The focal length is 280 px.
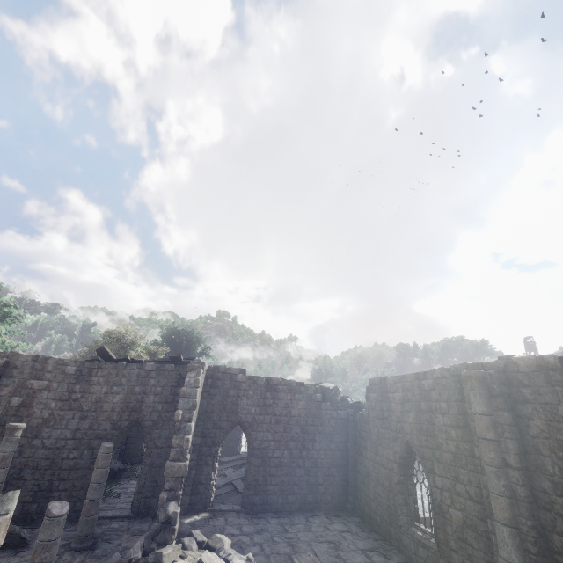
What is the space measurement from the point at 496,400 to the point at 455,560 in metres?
5.76

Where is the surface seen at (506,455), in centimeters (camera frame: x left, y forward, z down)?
(-625, 783, 483)

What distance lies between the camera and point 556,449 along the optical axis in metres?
7.05

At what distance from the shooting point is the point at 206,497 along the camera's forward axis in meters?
14.1

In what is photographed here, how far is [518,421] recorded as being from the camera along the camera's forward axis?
7.99 metres

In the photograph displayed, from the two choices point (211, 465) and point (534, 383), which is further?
point (211, 465)

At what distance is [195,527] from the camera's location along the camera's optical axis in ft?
40.3

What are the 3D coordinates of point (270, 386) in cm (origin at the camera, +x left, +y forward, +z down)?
(65, 1675, 626)

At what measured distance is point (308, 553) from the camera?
9164 millimetres

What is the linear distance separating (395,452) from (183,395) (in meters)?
9.75

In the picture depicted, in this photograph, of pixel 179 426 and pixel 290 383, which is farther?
pixel 290 383

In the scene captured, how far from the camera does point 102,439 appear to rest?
13961mm

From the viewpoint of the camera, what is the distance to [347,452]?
53.3 feet

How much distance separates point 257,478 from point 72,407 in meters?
10.1

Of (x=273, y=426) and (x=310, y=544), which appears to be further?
(x=273, y=426)

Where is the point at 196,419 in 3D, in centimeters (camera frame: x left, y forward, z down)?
(425, 1409, 689)

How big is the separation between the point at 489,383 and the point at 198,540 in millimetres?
11163

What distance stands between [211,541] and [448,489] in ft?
28.6

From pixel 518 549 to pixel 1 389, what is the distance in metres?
20.8

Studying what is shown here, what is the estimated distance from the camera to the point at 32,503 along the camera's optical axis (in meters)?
12.5

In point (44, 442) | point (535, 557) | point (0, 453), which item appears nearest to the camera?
point (535, 557)

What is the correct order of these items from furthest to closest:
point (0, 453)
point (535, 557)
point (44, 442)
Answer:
point (44, 442) > point (0, 453) > point (535, 557)

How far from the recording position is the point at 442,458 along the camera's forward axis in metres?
10.2
